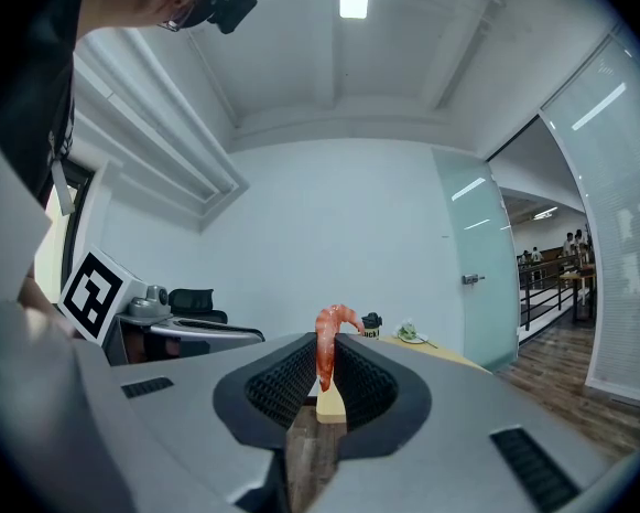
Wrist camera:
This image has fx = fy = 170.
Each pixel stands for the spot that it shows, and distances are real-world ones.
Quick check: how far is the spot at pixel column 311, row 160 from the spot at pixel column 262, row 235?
Approximately 844 mm.

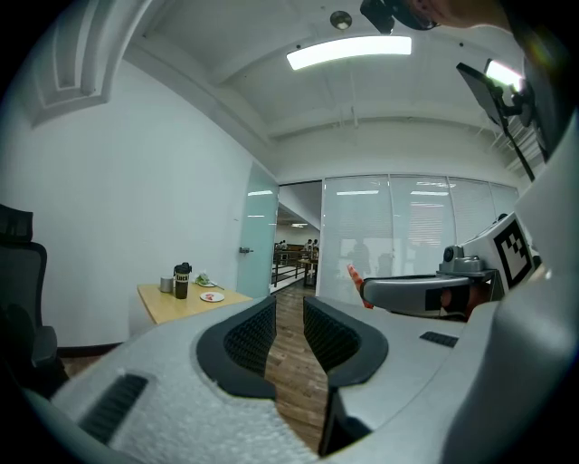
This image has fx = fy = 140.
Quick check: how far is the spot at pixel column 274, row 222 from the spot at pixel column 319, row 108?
Approximately 2302 mm.

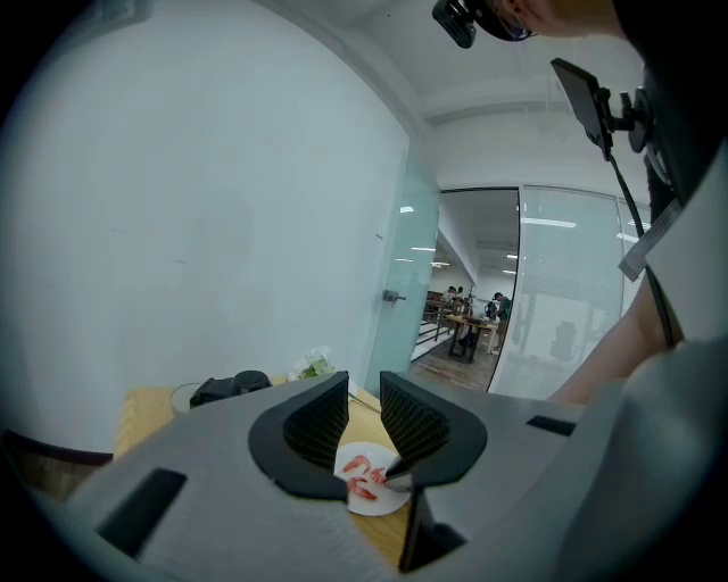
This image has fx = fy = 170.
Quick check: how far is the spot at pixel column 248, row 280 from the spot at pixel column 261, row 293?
Approximately 77 mm.

